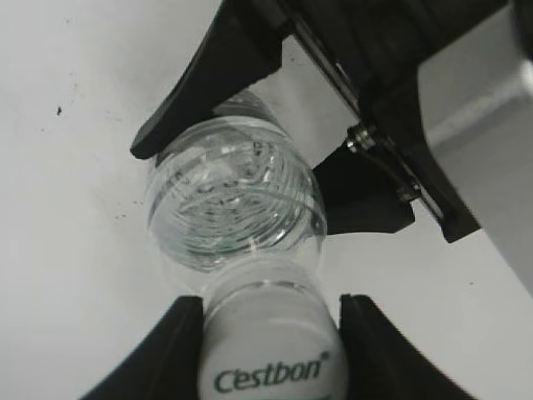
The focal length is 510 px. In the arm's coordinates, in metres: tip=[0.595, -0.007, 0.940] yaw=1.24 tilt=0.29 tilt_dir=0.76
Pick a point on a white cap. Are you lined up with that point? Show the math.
White cap: pixel (272, 377)
Spot straight below the gripper: (274, 339)
Gap right in the picture ≈ -0.005 m
Gap up in the picture ≈ 0.007 m (as if seen from straight overhead; perspective puts the point's pixel below the landing spot)
Picture right, in the arm's axes = (cos(yaw), sin(yaw)) = (cos(1.24), sin(1.24)) = (0.325, 0.946)
Picture up, in the arm's axes = (-sin(yaw), cos(yaw)) = (-0.946, 0.325)
Move = gap right × picture right + gap up × picture up = -0.005 × (0.325, 0.946) + 0.007 × (-0.946, 0.325) = (-0.008, -0.002) m
Target = tip + move = (0.595, -0.007) + (-0.008, -0.002) = (0.587, -0.009) m
Distance to move = √((-0.008)² + (-0.002)²) = 0.008 m
Lined up (within 0.02 m)? 0.008 < 0.02, so yes
